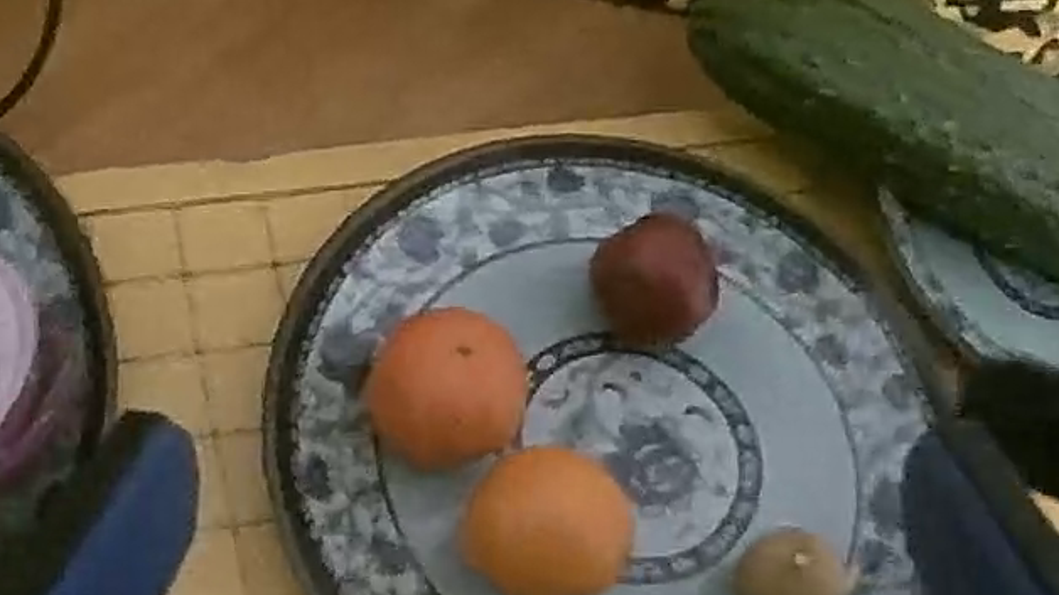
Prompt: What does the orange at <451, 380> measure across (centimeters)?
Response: 3.5 cm

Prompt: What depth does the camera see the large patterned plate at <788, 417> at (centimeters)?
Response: 25.9 cm

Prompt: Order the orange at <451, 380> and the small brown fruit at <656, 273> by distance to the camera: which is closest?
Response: the orange

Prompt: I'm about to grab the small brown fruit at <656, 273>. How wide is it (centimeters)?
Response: 3.0 cm

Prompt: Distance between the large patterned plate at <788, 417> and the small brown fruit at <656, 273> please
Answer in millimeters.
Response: 56 mm

